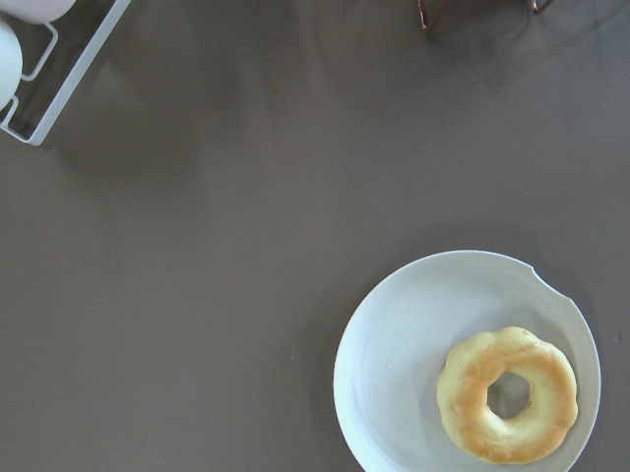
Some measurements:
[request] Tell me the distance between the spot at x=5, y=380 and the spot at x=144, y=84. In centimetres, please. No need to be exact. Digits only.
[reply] 26
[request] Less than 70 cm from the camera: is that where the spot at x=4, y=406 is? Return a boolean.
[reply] True
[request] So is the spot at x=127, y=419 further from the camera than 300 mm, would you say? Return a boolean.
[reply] True
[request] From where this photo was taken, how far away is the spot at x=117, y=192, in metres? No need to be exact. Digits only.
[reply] 0.37
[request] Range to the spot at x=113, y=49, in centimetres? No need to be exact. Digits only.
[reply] 36
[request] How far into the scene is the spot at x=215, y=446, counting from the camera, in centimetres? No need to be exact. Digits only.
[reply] 37
